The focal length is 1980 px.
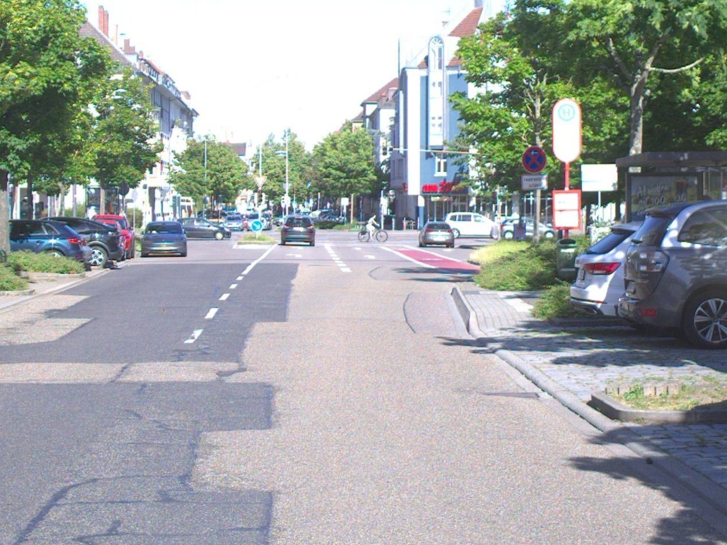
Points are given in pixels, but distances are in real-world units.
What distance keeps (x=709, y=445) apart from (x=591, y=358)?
738 centimetres

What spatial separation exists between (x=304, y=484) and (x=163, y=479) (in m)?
0.82

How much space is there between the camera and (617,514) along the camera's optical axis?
33.5 feet

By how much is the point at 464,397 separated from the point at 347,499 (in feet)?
20.1

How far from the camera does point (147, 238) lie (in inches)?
2895

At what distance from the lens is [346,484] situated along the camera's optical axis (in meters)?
11.0

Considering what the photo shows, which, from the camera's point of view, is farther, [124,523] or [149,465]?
[149,465]

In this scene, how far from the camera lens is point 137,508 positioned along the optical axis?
33.2 ft

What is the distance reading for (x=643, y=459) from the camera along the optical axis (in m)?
12.7

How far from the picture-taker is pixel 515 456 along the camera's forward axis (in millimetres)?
12493

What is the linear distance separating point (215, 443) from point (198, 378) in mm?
4850

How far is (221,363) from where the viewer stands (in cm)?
1935

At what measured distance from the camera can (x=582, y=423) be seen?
14.9 metres

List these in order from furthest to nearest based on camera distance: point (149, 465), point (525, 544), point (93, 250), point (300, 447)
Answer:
point (93, 250) → point (300, 447) → point (149, 465) → point (525, 544)

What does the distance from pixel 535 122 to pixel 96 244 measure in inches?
475

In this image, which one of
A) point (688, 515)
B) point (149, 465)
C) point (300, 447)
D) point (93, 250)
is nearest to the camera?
point (688, 515)

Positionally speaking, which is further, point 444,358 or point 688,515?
point 444,358

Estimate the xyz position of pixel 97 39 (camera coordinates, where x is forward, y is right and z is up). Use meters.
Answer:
(48.30, -6.53, 5.68)

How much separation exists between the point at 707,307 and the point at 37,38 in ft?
71.3

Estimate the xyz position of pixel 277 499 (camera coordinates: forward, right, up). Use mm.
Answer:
(10489, -458, -1197)

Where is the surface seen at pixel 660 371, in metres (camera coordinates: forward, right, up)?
(18.57, 2.78, -0.92)

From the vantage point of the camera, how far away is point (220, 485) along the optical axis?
1112 cm
